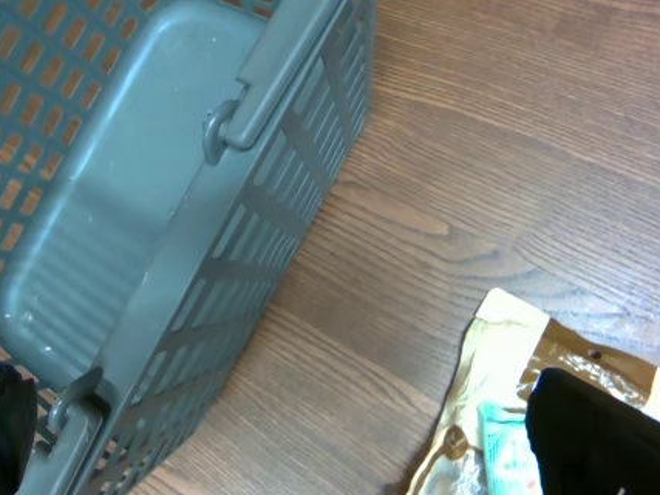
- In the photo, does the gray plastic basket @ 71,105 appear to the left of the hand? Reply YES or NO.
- YES
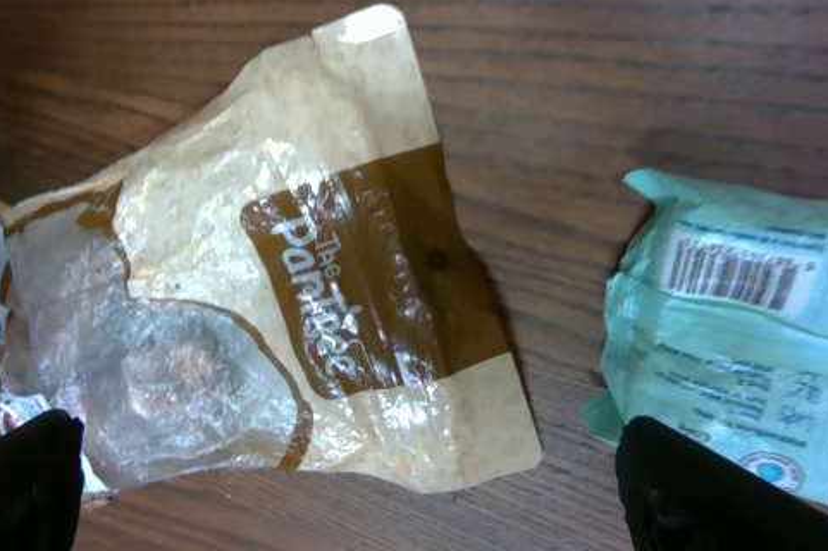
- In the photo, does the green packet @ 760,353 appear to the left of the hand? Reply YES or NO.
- NO
